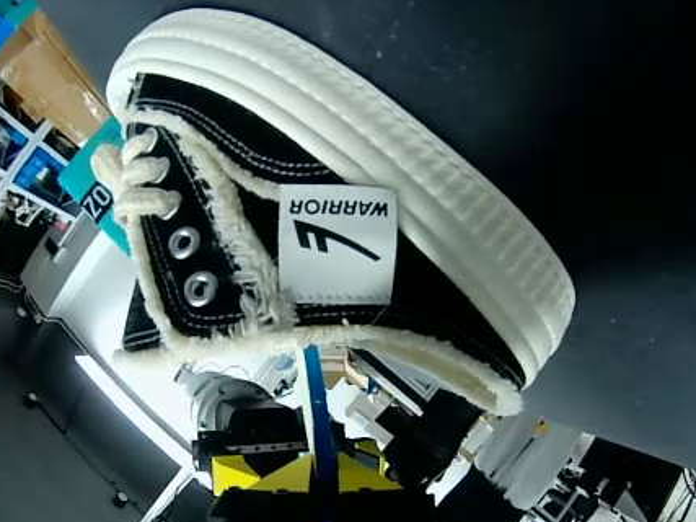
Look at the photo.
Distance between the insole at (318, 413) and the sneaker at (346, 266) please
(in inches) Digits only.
1.7
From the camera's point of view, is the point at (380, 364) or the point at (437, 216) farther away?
point at (380, 364)
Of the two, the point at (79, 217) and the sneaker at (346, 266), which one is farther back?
point at (79, 217)
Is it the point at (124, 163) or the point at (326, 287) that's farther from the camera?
point at (124, 163)
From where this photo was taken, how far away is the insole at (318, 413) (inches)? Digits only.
3.7
